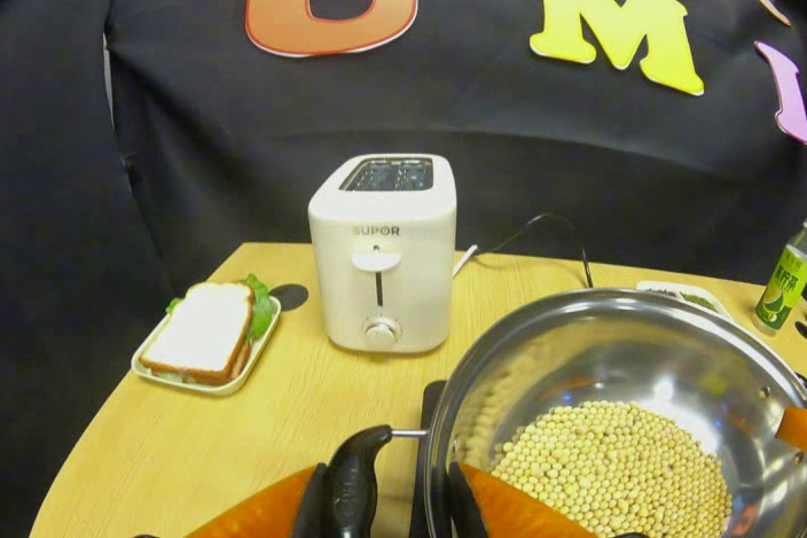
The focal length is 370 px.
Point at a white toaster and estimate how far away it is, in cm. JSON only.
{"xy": [384, 203], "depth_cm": 27.2}
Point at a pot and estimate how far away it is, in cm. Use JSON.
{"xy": [598, 344], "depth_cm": 22.5}
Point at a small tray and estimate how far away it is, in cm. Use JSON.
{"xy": [145, 373], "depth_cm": 30.0}
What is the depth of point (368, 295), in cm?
30.8
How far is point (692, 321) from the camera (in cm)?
20.6
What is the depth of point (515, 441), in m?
0.201
